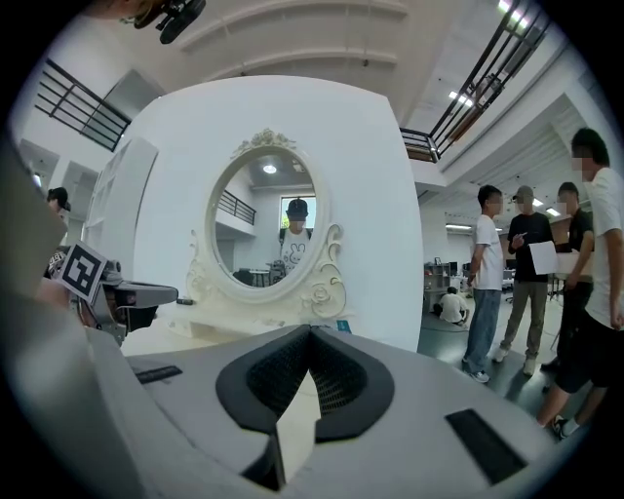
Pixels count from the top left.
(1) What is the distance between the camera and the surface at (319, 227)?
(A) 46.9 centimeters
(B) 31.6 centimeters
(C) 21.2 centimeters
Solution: A
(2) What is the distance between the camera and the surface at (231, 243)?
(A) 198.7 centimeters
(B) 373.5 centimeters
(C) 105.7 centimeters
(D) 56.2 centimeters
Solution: D
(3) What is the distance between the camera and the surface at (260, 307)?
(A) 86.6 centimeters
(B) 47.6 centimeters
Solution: B
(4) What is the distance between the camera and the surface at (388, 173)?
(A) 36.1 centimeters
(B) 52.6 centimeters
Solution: B
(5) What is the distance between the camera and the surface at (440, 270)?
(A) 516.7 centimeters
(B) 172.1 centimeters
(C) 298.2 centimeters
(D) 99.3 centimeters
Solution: C
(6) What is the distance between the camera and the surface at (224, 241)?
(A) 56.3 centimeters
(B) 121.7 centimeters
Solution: A
